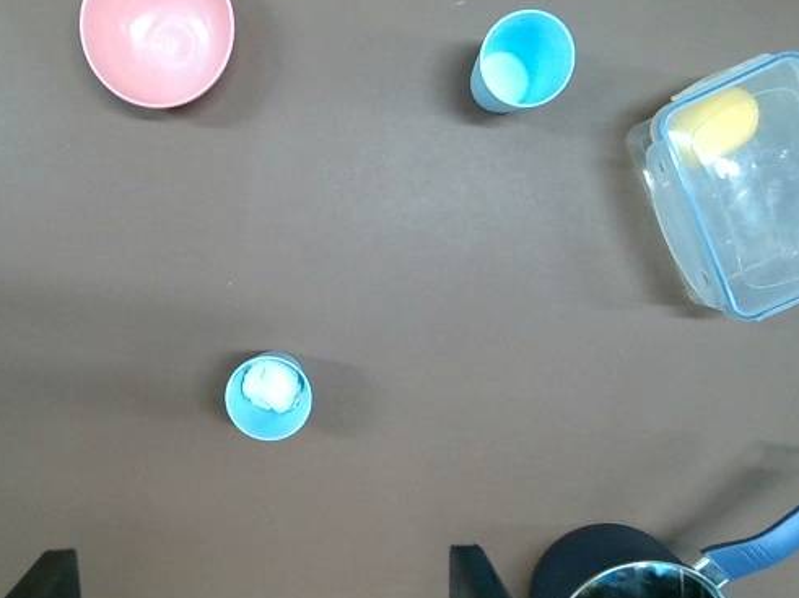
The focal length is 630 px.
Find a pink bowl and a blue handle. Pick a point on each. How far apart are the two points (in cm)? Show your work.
Pink bowl: pixel (158, 23), depth ≈ 58.1 cm
Blue handle: pixel (744, 558), depth ≈ 55.8 cm
Difference across the image ≈ 72.1 cm
Depth difference = 58.1 - 55.8 = 2.3 cm
Total distance = √(difference across the image² + depth difference²) = √(72.1² + 2.3²) = 72.1 cm
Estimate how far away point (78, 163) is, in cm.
61.0
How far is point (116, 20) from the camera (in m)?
0.571
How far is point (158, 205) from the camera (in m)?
0.613
